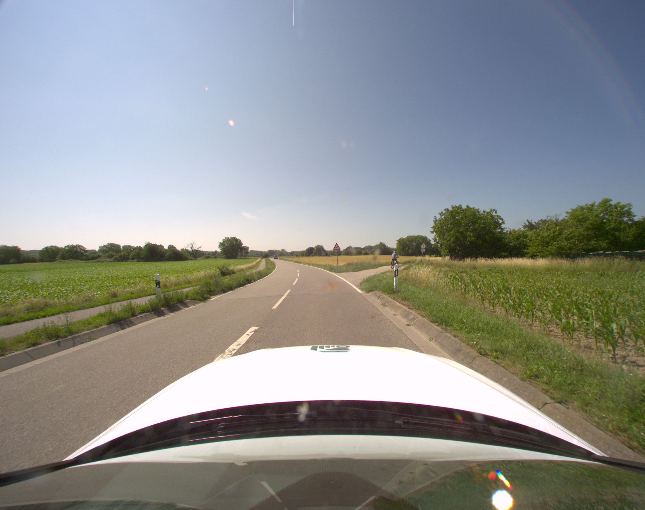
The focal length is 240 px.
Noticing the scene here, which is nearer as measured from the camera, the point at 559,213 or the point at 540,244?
the point at 540,244

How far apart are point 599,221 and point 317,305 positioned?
168 ft

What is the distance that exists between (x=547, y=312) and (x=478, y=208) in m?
43.5

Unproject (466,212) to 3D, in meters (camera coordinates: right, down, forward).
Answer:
(24.77, -7.19, 42.87)

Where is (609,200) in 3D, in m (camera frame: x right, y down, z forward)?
(43.22, -7.97, 36.97)

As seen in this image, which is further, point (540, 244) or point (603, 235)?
point (603, 235)

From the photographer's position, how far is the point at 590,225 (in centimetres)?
3588

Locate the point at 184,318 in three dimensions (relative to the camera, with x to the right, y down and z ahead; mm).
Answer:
(-3896, 1759, 6597)

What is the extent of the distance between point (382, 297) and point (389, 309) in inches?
52.7

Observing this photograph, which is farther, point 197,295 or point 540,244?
point 540,244

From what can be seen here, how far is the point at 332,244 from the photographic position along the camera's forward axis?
26639 millimetres

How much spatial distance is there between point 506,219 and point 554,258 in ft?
80.4

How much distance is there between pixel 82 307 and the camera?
8.90 m

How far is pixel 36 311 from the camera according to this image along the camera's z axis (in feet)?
27.3

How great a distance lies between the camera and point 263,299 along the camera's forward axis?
8.83 m

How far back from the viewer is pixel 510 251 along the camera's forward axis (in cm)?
3991

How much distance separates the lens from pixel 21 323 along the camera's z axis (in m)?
6.92

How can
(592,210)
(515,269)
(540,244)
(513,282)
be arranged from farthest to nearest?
(592,210)
(540,244)
(515,269)
(513,282)

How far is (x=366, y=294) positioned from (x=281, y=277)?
12.1m

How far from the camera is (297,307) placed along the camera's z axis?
23.6ft

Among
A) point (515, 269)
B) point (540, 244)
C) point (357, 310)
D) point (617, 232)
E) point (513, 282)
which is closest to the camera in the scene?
point (357, 310)

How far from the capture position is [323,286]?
12.1 m

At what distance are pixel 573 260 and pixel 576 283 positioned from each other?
578 inches
